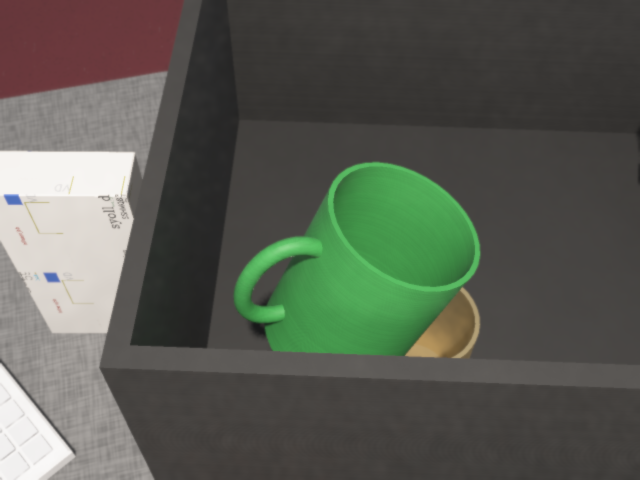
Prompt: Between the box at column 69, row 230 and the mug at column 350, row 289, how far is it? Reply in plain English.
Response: Roughly 22.2 cm.

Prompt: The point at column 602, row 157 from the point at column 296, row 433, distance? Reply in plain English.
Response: 47.3 cm

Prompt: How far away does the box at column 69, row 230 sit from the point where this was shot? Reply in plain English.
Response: It's roughly 51.2 cm from the lens.

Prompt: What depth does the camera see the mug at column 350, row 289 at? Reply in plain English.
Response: Roughly 39.3 cm from the viewpoint.

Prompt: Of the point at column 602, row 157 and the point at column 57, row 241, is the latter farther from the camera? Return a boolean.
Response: false

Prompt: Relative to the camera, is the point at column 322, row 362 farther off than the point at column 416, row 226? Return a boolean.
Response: false

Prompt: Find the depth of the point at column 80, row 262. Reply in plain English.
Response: Looks like 54.2 cm.

